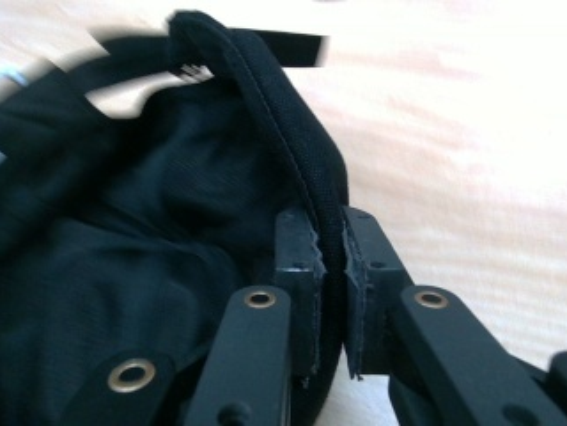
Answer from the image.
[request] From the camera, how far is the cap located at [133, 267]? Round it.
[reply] approx. 18 centimetres
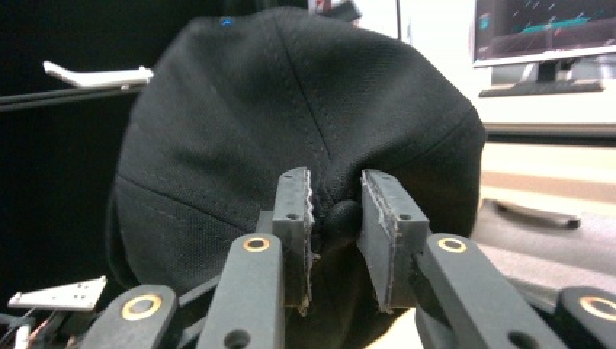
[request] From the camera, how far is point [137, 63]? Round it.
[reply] approx. 118 centimetres
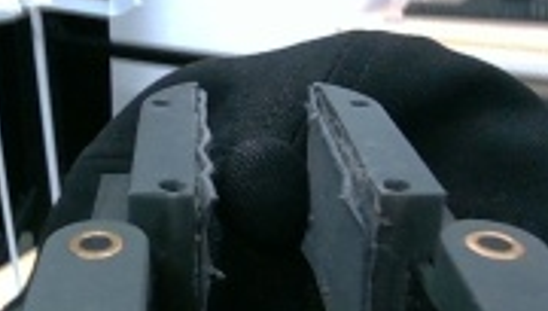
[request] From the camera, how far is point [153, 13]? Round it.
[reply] approx. 172 centimetres
